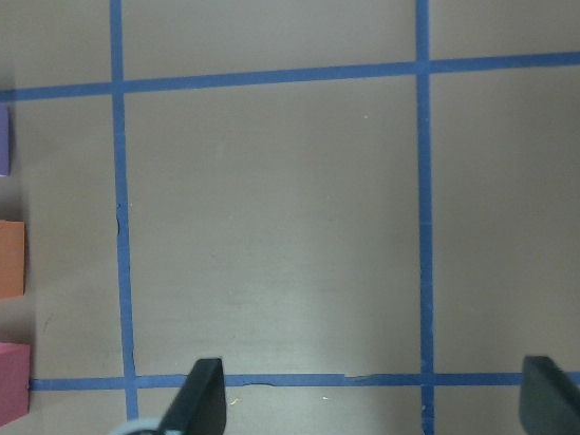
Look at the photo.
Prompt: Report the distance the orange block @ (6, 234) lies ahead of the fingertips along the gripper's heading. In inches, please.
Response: 8.9 inches

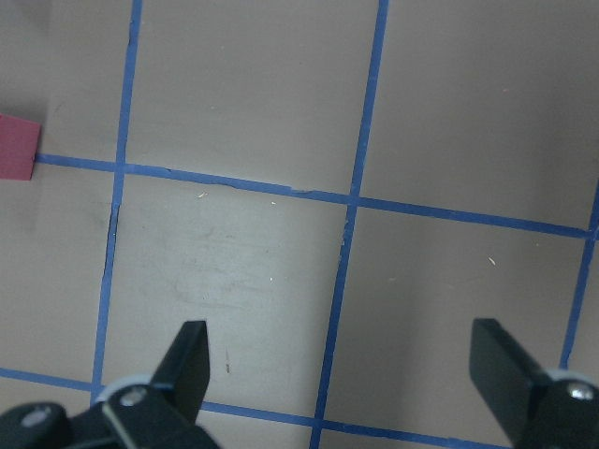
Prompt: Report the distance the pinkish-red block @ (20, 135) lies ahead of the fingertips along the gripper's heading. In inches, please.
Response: 10.7 inches

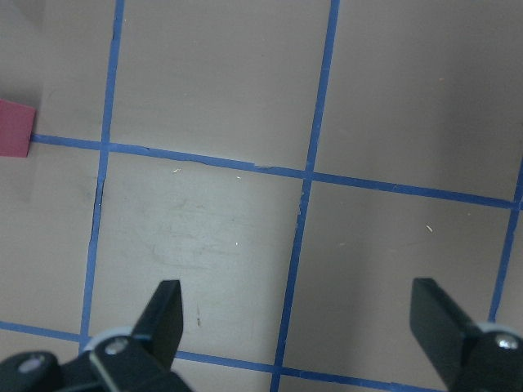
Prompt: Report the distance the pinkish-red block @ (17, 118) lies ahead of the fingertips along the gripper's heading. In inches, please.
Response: 10.7 inches

